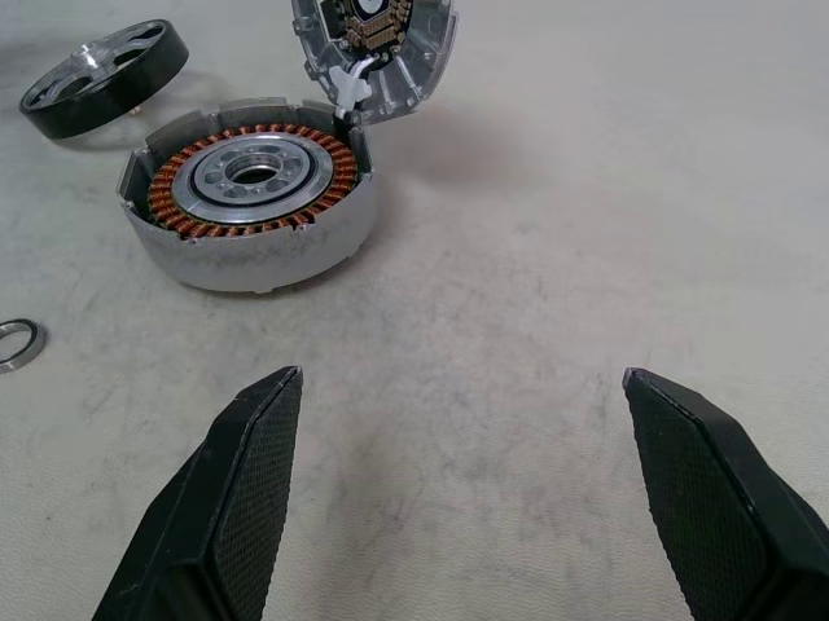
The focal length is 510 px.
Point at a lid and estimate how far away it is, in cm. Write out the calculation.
Position in the image: (378, 52)
Opposite edges: (306, 62), (446, 62)
Size in pixels = 446 - 306 = 140 px
Actual size ~ 5.5 cm
Depth = focal length * actual size / size in pixels = 510 * 5.5 / 140 = 20.0 cm
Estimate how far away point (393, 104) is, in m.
0.199
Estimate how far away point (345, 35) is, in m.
0.193
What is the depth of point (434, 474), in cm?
13.4
